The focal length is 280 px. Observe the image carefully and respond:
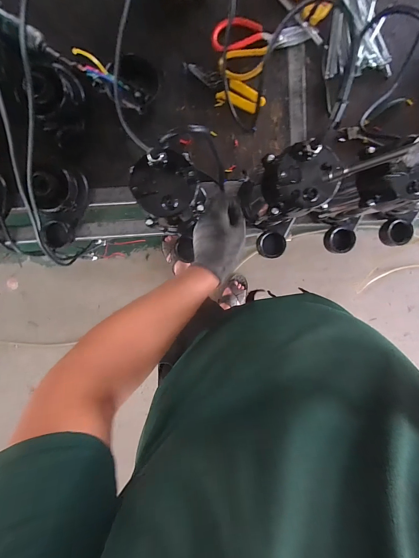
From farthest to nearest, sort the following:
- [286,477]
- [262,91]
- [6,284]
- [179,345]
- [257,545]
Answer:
[6,284]
[262,91]
[179,345]
[286,477]
[257,545]

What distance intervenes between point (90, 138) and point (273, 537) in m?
0.632

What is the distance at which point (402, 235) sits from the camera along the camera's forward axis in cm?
59.9

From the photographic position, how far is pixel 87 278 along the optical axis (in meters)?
1.362

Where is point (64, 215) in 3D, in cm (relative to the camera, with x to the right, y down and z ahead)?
(-28.7, -12.5, 55.2)

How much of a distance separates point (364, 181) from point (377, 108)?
27.5cm

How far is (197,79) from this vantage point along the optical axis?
55.6 cm

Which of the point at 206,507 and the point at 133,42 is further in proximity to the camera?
the point at 133,42

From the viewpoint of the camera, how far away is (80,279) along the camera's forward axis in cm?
135.7

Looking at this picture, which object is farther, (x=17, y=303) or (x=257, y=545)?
(x=17, y=303)

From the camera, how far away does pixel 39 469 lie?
20.1cm

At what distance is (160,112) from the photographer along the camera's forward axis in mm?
551

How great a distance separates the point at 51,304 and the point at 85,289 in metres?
0.183

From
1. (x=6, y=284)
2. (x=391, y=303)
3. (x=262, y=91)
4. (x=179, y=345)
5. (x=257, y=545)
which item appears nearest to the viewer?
(x=257, y=545)

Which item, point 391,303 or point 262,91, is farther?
point 391,303

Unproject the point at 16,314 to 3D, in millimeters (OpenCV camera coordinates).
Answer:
(-929, 169, 1341)

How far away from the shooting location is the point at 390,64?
0.583m

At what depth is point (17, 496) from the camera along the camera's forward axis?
18.7 centimetres

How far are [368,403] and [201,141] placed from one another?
53.2 centimetres

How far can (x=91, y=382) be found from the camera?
0.289m

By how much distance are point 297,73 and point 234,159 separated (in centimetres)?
20.7

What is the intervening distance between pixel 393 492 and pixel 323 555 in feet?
0.202

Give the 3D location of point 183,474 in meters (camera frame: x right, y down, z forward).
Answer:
(-0.018, 0.133, 0.190)
